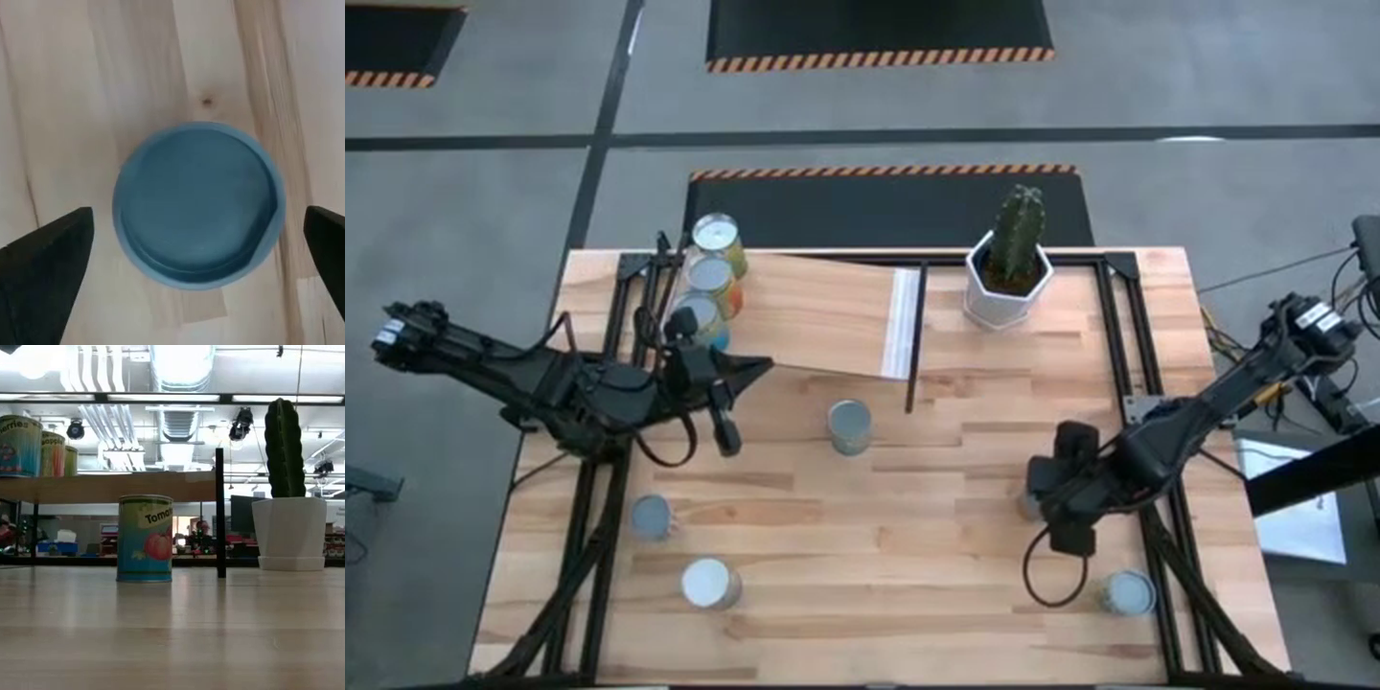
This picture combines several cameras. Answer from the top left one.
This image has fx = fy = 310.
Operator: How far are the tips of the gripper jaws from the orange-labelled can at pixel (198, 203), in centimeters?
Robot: About 1 centimeter from the orange-labelled can at pixel (198, 203).
